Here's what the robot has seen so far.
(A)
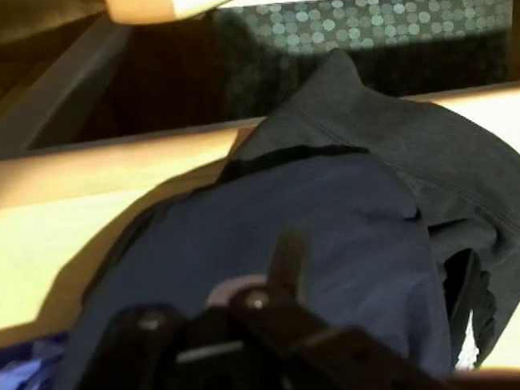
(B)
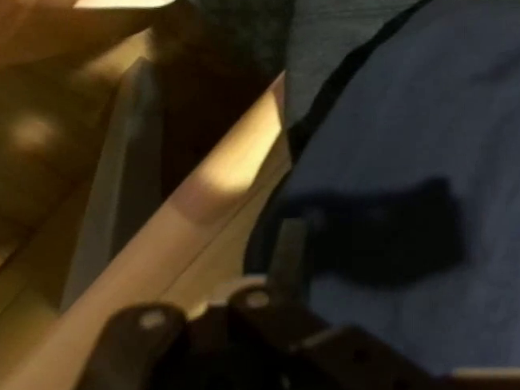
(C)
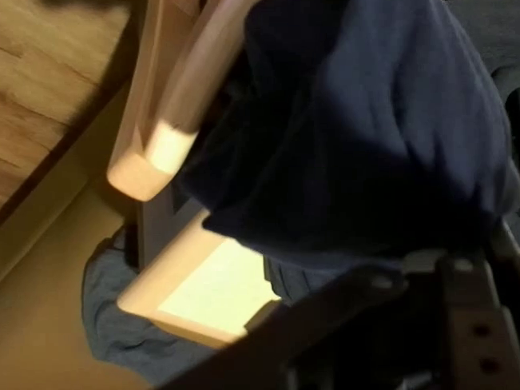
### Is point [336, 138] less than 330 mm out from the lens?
yes

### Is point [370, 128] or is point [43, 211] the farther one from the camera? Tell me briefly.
That would be point [43, 211].

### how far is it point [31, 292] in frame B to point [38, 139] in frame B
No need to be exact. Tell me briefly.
395 mm

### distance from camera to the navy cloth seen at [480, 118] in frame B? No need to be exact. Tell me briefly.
About 240 mm.

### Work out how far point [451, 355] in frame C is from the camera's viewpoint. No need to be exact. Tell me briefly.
The depth is 88 mm.

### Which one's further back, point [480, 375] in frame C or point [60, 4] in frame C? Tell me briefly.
The farther one is point [60, 4] in frame C.

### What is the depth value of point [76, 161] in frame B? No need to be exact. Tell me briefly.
It's about 1125 mm away.

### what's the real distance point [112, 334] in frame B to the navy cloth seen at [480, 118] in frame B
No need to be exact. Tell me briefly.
About 186 mm.

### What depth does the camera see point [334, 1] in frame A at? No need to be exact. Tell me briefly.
It's 710 mm away.

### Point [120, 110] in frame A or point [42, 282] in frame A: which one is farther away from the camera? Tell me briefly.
Point [120, 110] in frame A, it's more distant.

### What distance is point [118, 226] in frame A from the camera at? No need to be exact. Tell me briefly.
It's about 452 mm away.

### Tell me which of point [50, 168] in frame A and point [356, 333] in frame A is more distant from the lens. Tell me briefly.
I think point [50, 168] in frame A.

